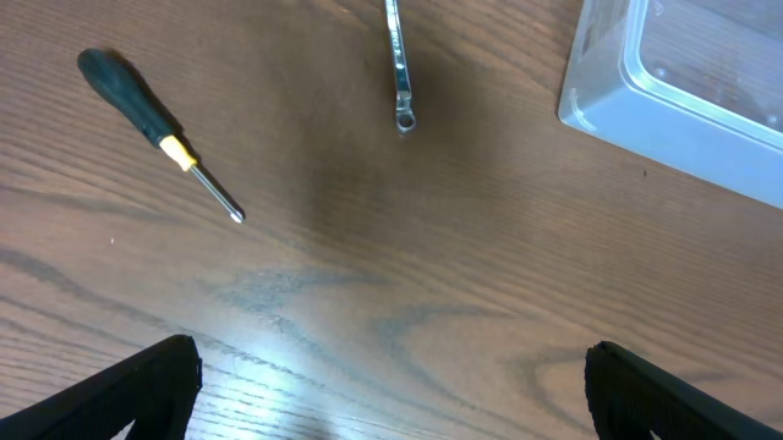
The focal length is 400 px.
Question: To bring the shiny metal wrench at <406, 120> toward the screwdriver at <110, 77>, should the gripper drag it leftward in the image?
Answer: yes

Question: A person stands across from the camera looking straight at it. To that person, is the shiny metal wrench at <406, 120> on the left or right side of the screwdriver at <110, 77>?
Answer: left

